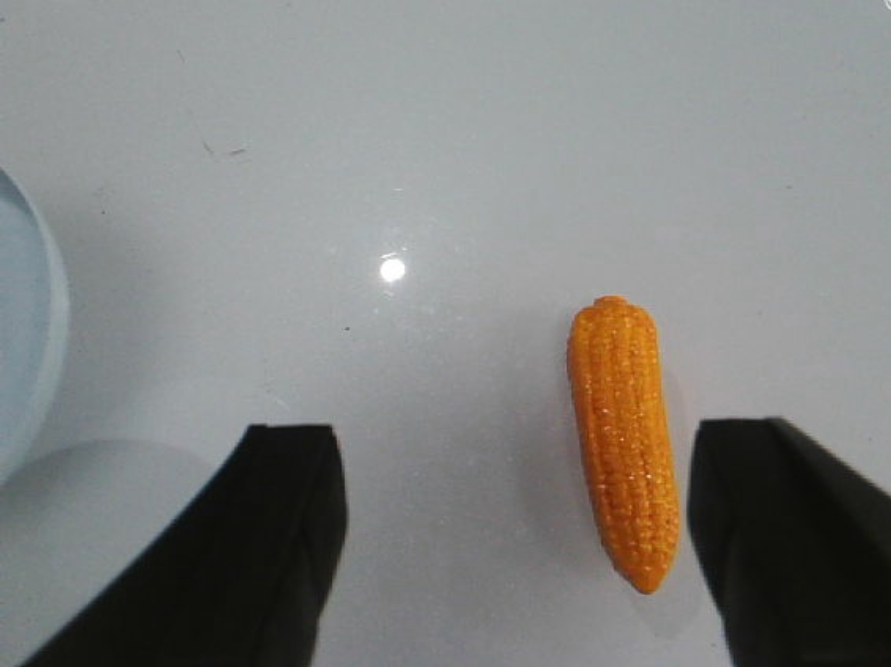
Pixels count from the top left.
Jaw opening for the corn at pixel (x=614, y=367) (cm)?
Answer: Just about 4.1 cm.
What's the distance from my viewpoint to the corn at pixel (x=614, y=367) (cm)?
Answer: About 37.2 cm.
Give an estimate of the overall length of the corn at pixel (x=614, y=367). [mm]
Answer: Roughly 137 mm at its longest.
